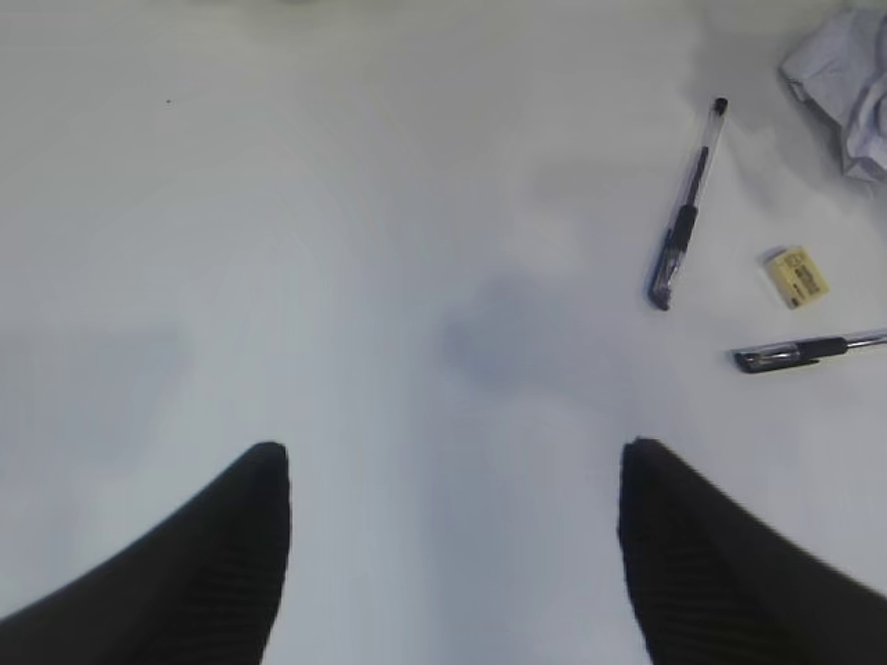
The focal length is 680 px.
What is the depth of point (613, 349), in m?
0.38
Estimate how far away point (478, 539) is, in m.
0.34
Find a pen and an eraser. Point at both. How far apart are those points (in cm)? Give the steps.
Pen: pixel (686, 223), depth ≈ 40.4 cm
Eraser: pixel (797, 275), depth ≈ 40.2 cm
Gap across the image ≈ 7.1 cm
Depth gap = 40.4 - 40.2 = 0.2 cm
Total distance = √(gap across the image² + depth gap²) = √(7.1² + 0.2²) = 7.1 cm
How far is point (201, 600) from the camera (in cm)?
8.2
